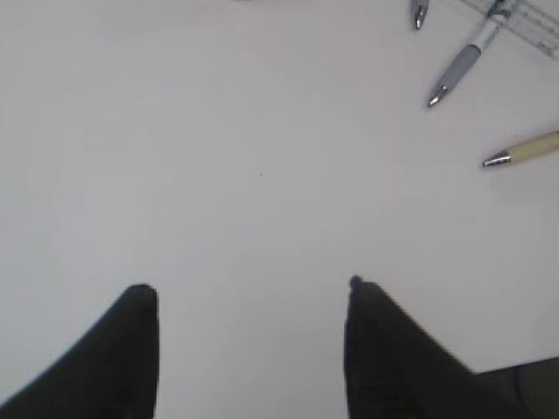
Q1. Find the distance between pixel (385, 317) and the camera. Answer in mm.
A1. Pixel (385, 317) sits about 105 mm away.

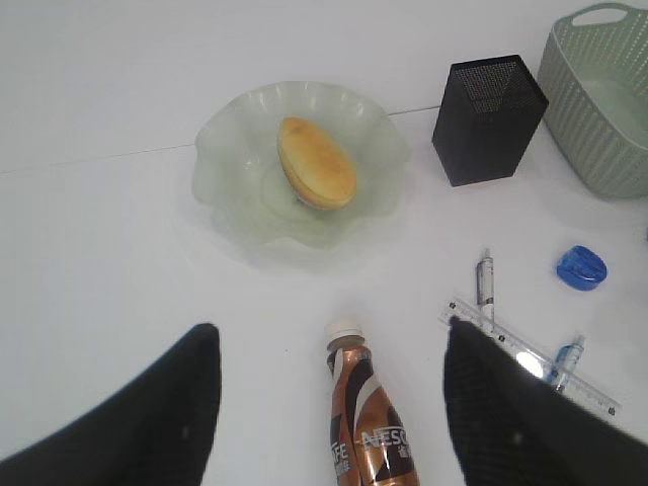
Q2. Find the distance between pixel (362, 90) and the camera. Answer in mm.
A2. Pixel (362, 90) sits about 628 mm away.

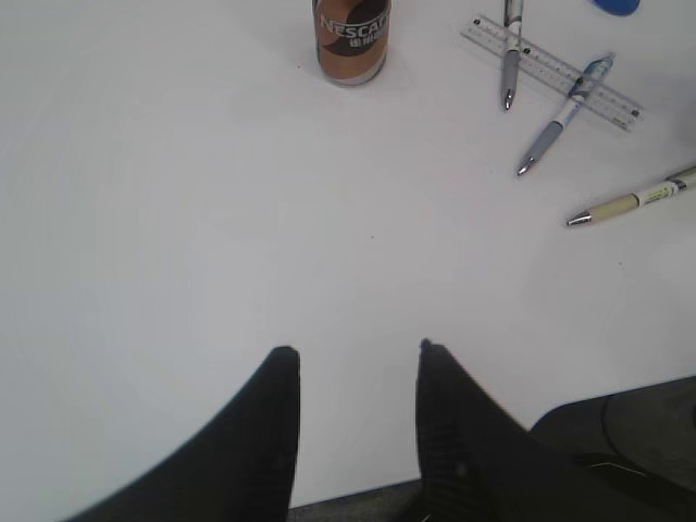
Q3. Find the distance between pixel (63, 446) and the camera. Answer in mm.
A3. Pixel (63, 446) sits about 344 mm away.

